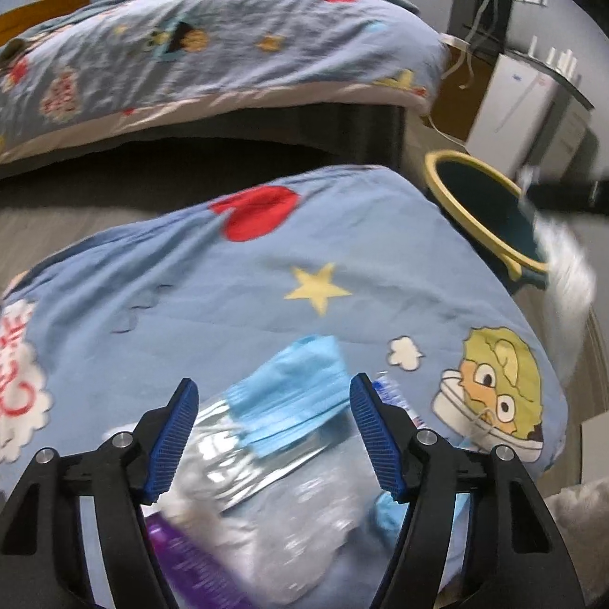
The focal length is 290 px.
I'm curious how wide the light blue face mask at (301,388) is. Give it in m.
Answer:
0.050 m
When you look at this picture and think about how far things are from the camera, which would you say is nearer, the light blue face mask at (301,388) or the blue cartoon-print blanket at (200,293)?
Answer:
the light blue face mask
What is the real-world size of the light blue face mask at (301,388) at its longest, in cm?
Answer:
7.3 cm
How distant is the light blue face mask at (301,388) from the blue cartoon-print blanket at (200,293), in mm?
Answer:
117 mm
